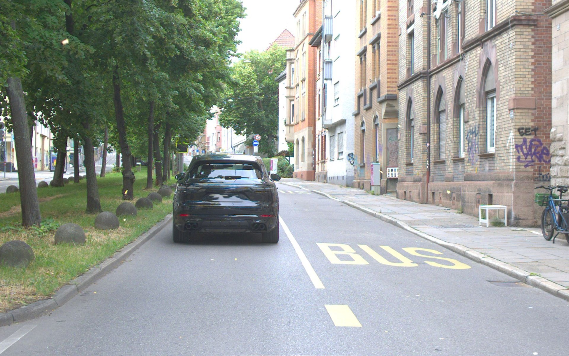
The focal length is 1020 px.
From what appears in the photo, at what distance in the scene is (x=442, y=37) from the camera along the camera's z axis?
3542cm

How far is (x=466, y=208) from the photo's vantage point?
2935 cm

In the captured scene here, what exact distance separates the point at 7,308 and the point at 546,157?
56.1 ft

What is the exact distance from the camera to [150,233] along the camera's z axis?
19349 mm

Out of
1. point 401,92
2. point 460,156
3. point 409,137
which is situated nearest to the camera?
point 460,156

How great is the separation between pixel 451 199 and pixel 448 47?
18.1 ft

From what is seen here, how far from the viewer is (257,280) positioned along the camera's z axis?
1321 centimetres

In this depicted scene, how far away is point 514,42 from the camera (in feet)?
82.3

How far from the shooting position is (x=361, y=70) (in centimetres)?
5759

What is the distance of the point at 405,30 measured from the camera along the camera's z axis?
145ft

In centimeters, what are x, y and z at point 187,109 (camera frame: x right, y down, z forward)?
(-456, -312, 4875)

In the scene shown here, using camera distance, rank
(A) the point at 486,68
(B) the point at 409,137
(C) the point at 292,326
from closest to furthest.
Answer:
(C) the point at 292,326
(A) the point at 486,68
(B) the point at 409,137

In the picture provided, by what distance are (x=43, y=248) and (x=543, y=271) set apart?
24.0 feet

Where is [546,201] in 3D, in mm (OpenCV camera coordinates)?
(5186, 531, 19989)

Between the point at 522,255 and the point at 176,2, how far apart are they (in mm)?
10115

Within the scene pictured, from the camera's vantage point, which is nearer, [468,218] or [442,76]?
[468,218]

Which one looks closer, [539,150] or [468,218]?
[539,150]

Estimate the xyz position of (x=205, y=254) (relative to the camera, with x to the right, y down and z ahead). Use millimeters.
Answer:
(-1288, 1326, 16987)

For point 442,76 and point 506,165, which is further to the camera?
point 442,76

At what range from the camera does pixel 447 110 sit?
35.0 meters

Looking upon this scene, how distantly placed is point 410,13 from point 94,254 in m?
28.1

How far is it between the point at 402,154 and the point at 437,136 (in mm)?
8998

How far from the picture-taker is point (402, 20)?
44.2 meters
